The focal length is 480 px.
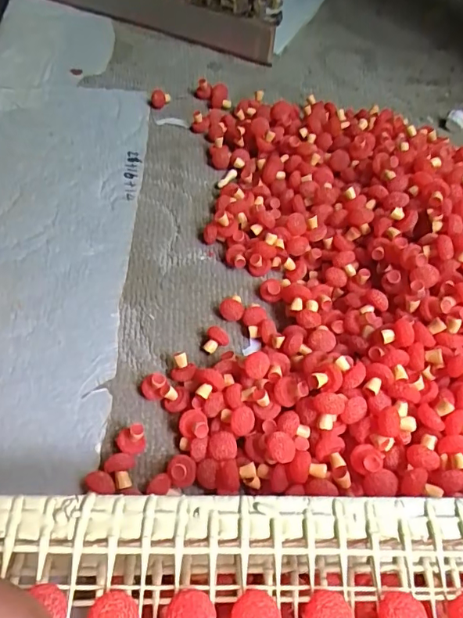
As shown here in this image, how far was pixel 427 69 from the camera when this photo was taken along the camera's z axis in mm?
692

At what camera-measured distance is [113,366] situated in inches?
16.36

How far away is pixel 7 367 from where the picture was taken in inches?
15.89

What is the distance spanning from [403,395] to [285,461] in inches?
3.94

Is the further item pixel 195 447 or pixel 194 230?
pixel 194 230

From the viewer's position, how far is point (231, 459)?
35.5 centimetres

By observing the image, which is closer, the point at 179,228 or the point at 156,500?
the point at 156,500

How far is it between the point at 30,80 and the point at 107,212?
242 millimetres

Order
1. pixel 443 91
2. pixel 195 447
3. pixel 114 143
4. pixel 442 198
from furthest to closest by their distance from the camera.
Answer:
1. pixel 443 91
2. pixel 114 143
3. pixel 442 198
4. pixel 195 447

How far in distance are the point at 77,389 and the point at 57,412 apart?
0.93 inches

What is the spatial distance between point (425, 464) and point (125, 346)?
258 millimetres

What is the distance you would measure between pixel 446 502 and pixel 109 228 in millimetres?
390

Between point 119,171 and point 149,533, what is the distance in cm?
42.1

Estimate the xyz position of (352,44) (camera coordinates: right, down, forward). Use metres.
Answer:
(0.176, -0.384, 0.703)

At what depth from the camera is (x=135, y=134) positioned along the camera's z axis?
1.899ft

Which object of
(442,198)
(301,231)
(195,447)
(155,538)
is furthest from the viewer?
(301,231)

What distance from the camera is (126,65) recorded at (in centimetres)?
65.8

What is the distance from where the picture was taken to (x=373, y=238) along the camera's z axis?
1.472 feet

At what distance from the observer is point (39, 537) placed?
22.9 centimetres

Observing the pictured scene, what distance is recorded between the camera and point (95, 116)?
1.965ft

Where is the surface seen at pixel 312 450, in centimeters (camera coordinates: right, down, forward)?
(5.9, 10.3, 35.0)

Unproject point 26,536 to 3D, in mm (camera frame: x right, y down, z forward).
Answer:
(-97, 108, 229)

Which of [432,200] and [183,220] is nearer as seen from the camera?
[432,200]
